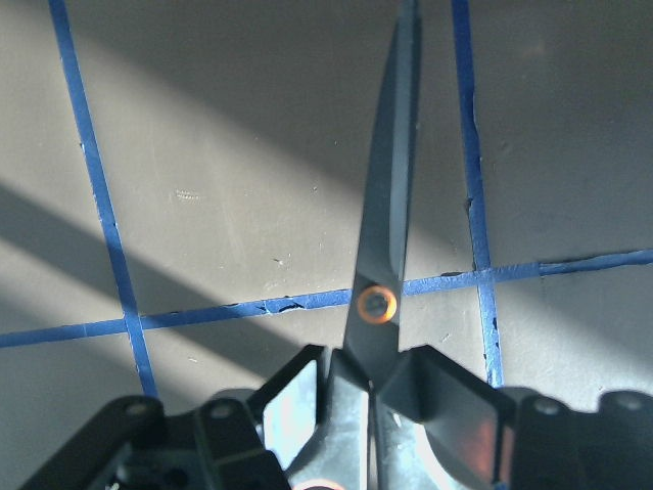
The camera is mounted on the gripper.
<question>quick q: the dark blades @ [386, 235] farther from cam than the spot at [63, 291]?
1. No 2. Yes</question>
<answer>1</answer>
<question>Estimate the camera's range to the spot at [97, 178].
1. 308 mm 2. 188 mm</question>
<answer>1</answer>
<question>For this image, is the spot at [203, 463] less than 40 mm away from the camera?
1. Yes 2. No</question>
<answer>2</answer>
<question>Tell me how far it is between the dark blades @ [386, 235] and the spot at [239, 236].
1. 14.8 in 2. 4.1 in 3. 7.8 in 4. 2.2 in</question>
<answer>3</answer>
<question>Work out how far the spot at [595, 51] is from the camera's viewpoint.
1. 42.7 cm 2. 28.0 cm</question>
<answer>2</answer>
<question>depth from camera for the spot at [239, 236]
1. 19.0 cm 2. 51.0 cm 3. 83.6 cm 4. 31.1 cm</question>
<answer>4</answer>
